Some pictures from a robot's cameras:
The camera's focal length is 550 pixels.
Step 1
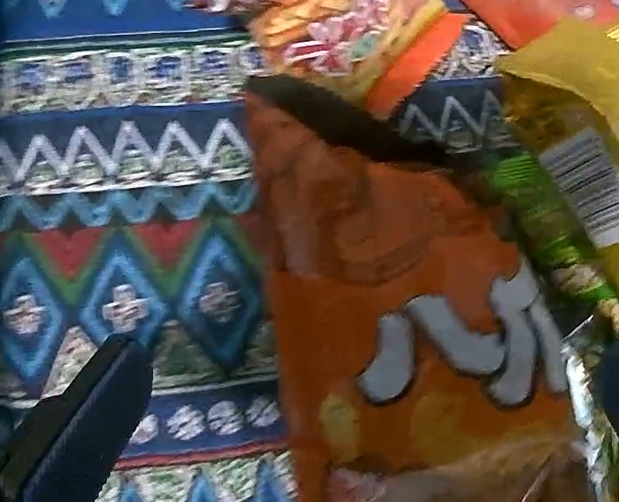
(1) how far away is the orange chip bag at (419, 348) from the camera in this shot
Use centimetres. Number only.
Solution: 13.4
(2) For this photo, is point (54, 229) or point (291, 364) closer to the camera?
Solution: point (291, 364)
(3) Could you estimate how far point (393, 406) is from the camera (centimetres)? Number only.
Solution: 13.5
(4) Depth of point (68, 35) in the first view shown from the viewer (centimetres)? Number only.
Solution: 18.9
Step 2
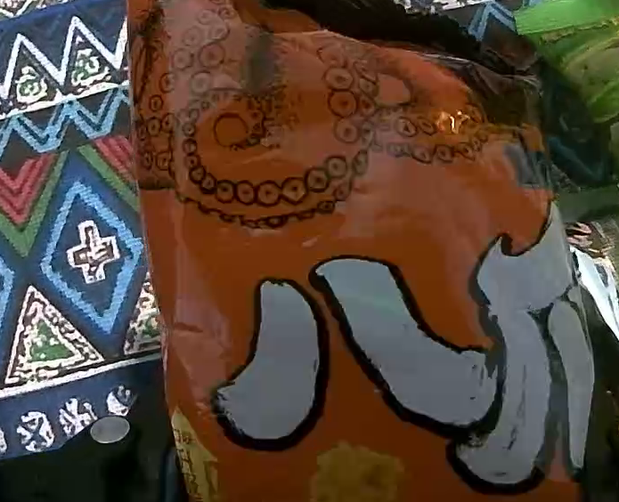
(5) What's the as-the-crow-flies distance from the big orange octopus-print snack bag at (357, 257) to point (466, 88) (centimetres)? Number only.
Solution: 3.4
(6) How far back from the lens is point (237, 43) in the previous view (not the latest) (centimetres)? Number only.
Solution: 20.2
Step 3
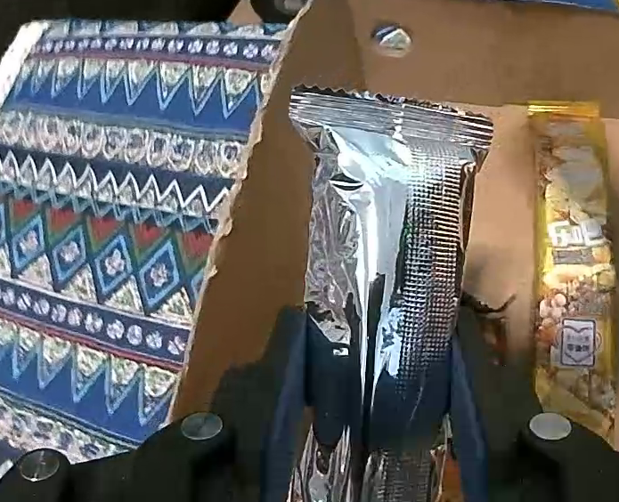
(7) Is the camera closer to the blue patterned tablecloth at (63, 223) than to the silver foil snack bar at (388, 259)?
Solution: no
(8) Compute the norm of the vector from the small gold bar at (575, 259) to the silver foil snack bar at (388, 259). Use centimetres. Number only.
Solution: 17.4
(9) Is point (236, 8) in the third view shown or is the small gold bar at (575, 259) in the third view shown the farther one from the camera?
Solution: point (236, 8) in the third view shown
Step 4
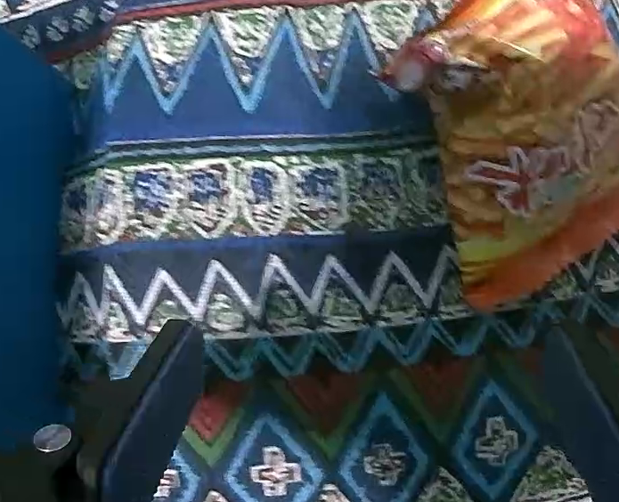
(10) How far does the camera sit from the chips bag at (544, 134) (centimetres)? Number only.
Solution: 12.8
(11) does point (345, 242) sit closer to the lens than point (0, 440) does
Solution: no
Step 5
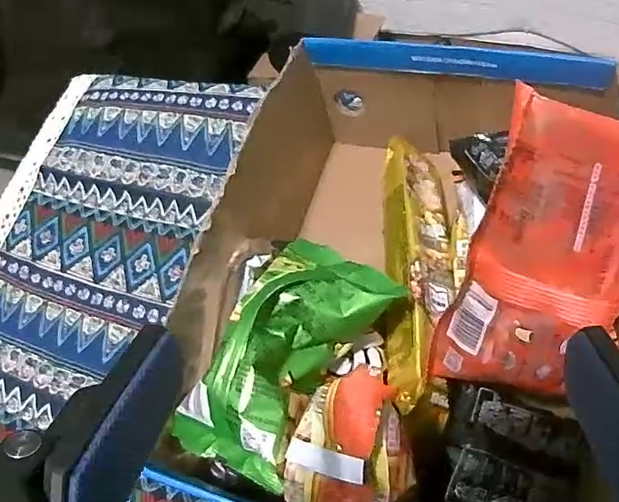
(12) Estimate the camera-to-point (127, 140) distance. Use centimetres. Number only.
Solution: 50.1
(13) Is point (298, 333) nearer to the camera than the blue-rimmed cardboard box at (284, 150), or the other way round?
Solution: point (298, 333)
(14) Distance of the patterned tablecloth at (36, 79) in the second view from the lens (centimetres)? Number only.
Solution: 13.6
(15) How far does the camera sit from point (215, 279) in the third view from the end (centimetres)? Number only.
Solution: 18.0
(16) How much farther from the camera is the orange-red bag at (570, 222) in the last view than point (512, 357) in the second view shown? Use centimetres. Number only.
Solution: 13.6
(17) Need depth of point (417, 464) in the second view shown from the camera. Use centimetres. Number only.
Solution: 6.8
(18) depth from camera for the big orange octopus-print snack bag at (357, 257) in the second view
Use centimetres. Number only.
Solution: 7.1
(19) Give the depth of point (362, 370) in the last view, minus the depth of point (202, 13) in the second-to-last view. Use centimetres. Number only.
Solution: 3.8
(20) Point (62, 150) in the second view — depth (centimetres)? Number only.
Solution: 13.6
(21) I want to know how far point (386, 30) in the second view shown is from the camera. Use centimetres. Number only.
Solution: 9.0
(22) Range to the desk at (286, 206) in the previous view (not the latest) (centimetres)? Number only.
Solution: 16.9
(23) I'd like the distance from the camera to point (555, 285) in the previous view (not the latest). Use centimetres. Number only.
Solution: 16.6
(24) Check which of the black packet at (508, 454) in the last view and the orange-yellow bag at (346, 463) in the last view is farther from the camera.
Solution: black packet
